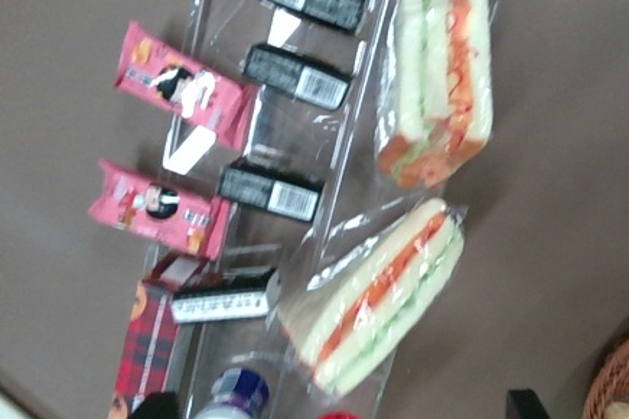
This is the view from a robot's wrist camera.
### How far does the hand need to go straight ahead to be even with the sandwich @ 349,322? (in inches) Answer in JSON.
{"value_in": 6.6}

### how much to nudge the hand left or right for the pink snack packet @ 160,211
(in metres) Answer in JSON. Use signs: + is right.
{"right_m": -0.186}

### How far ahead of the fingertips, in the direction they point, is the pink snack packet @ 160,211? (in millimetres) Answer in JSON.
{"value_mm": 333}

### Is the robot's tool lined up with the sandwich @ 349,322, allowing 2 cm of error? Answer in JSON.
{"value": false}

